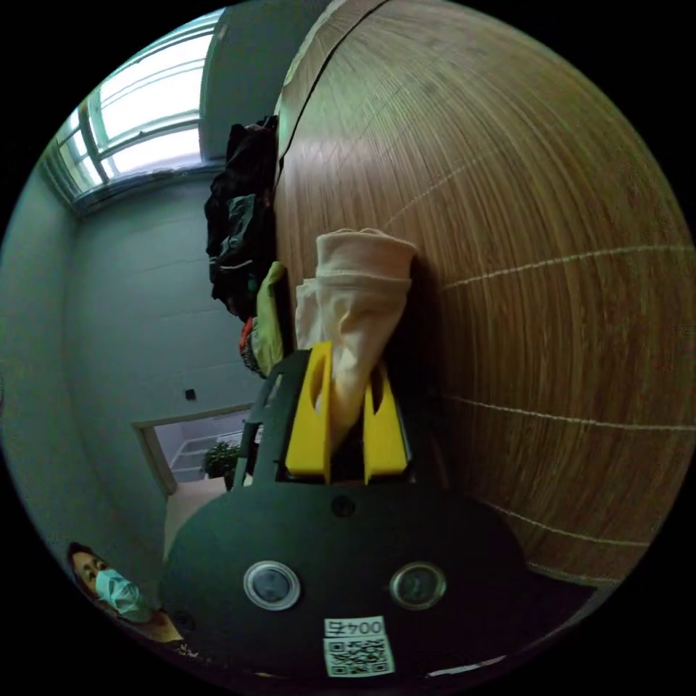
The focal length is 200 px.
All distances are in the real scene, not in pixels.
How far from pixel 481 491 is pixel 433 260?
15.5cm

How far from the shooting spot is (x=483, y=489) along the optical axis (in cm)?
9.7

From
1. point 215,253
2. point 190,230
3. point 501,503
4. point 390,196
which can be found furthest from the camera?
point 190,230

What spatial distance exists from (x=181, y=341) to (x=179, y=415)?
74.6 centimetres

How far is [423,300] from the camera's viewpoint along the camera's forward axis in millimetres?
130

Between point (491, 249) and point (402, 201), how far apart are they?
0.276 feet

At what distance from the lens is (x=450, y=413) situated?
122mm

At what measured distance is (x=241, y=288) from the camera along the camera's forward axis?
2.970ft

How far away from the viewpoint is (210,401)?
67.57 inches

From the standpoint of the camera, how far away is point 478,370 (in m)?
0.10

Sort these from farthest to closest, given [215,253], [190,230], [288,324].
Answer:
[190,230] → [215,253] → [288,324]

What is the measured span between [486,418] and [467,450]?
29 millimetres

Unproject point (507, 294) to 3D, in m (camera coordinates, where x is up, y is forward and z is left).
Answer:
(0.029, 0.079, -0.078)

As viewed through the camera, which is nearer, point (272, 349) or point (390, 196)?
point (390, 196)

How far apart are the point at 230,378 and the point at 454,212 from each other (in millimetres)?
2165

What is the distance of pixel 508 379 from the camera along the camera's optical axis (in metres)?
0.08

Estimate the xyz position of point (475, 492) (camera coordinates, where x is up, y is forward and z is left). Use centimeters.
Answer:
(-9.4, 10.2, -8.6)

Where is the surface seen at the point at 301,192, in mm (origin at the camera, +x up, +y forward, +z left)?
(346, 347, 104)

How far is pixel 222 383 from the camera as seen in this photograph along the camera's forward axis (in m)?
1.78

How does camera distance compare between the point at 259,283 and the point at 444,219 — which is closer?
the point at 444,219

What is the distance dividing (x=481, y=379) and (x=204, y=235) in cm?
264.1

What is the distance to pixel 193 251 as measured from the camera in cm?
163.9

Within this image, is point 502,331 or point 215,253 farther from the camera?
point 215,253
